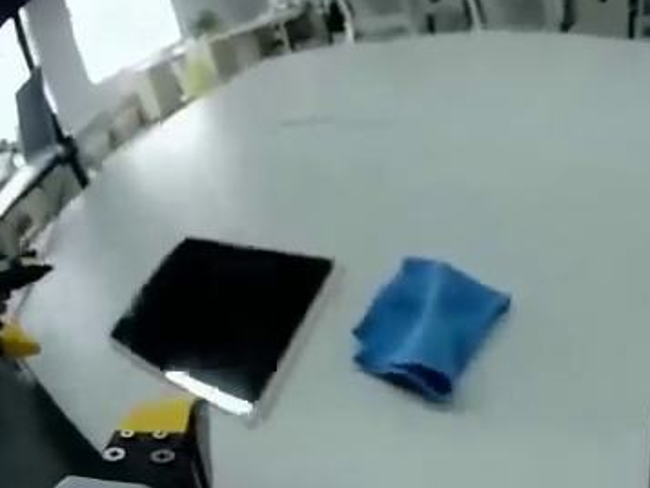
Q1. How far does the camera sit from the point at (574, 372), in cm?
A1. approx. 20.0 centimeters

Q2. Given the point at (472, 62) and the point at (239, 255), return the one closer to the camera.
A2. the point at (239, 255)

Q3. Say how far the point at (434, 37) is from the point at (574, 372). I need it in cm.
A3. approx. 102.9 centimeters

Q4. For this image, is the point at (343, 53) less than 150 centimeters away from the camera?
A4. yes

Q5. Guess how far the point at (261, 485) is from the lens. I need it in cm.
A5. approx. 21.7 centimeters

Q6. Depth of the point at (301, 62) from the viewer, in cm?
A6. approx. 107.7 centimeters

Q7. Give me the depth of the point at (434, 37). I need it in cm.
A7. approx. 95.8 centimeters

Q8. Between the point at (239, 255) and the point at (343, 53), how far is it, in cm?
A8. approx. 84.8 centimeters

